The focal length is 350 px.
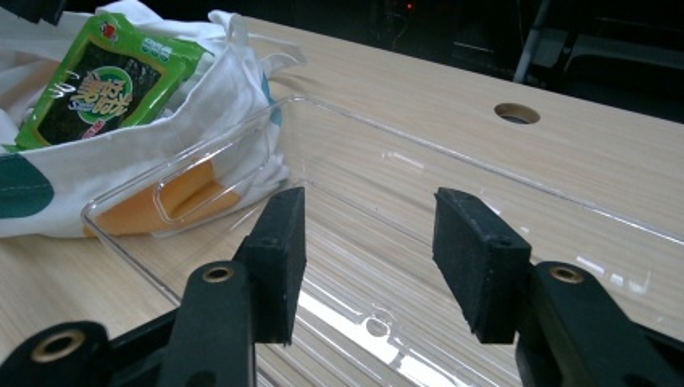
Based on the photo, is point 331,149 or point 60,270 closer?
point 60,270

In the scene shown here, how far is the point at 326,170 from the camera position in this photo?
0.312m

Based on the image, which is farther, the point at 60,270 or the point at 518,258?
the point at 60,270

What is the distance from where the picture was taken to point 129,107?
268 millimetres

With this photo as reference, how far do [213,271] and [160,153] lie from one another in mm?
146

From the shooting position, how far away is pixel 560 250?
9.68 inches

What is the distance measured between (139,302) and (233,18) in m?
0.206

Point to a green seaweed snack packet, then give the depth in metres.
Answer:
[89,89], 0.280 metres

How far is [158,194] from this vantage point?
210 millimetres

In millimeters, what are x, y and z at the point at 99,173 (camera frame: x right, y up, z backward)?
(-132, 12, -190)

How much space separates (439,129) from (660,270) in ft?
0.687

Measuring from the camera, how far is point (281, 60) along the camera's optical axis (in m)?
0.441

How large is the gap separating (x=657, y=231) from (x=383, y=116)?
10.01 inches

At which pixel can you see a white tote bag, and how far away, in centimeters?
(121,152), 18.4 centimeters

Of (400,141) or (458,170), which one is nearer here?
(458,170)

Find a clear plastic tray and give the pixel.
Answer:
(481, 168)

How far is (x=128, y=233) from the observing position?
23.1cm

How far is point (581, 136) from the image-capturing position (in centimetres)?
36.0

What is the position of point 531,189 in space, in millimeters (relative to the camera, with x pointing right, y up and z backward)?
(163, 4, -296)

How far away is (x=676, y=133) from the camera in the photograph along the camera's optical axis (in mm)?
368
